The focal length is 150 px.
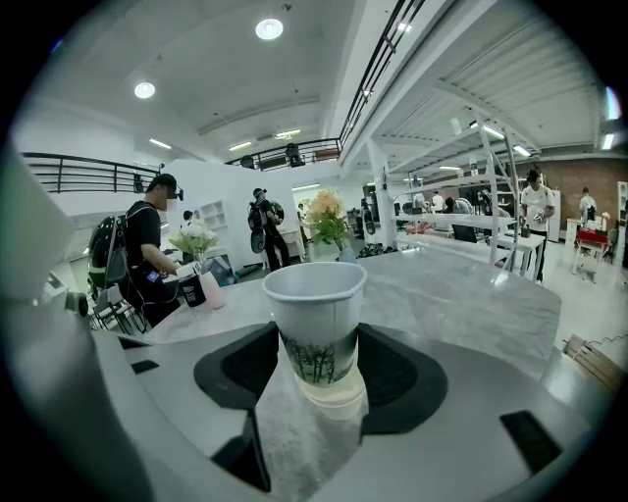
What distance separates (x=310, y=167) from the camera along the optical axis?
181.43 inches

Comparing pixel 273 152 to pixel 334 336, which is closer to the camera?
pixel 334 336

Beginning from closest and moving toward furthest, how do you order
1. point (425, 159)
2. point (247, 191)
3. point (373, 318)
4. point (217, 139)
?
point (373, 318) → point (425, 159) → point (247, 191) → point (217, 139)

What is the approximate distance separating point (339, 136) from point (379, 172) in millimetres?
3274

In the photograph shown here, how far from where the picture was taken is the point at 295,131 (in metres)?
4.714

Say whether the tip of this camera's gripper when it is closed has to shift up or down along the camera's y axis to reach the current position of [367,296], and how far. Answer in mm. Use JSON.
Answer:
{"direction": "down", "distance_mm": 63}

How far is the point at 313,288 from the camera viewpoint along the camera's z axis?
0.108 metres

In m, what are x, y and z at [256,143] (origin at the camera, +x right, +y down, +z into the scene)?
(-2.313, -4.196, 4.662)

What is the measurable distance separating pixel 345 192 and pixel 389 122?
3.278 m

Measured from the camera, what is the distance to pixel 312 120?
4.557 metres

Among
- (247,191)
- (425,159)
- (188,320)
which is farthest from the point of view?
(247,191)

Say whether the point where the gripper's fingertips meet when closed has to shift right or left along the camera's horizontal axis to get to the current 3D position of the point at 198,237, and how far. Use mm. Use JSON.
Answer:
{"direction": "left", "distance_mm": 385}

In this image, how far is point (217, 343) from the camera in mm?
60

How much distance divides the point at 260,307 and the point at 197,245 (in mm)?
297

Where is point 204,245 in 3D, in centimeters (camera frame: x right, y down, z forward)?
(-39.2, -2.7, 44.3)

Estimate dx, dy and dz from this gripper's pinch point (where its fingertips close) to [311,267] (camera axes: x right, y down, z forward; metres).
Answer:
(0.003, -0.043, 0.002)

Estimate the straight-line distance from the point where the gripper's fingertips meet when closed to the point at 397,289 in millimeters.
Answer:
357

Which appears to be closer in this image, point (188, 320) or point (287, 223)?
point (188, 320)

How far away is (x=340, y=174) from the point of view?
4.846 m

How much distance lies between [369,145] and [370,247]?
212.6 centimetres

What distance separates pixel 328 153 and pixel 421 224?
396.8 cm

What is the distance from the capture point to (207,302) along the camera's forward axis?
496mm

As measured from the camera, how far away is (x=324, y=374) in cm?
8.7

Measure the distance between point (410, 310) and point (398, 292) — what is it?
3.11 inches

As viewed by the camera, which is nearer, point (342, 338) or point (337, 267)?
point (342, 338)

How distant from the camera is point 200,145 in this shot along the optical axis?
13.452ft

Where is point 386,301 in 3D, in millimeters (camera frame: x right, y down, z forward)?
(170, 119, 339)
